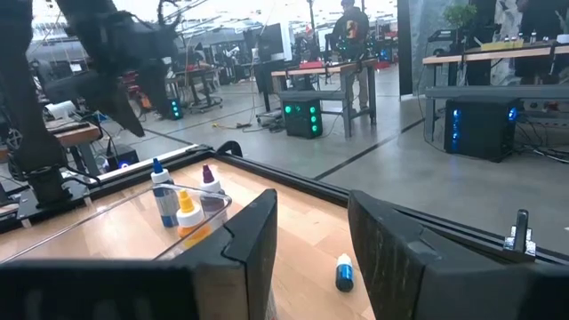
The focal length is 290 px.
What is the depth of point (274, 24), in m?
3.928
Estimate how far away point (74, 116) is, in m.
2.102
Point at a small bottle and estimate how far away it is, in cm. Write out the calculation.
Pixel: (344, 271)
Opposite edges: (344, 253), (344, 292)
Size in pixels = 292 - 253 = 39 px
Real size ≈ 4.4 cm
Depth = focal length · real size / size in pixels = 290 · 4.4 / 39 = 32.7 cm
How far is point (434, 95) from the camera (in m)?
2.620
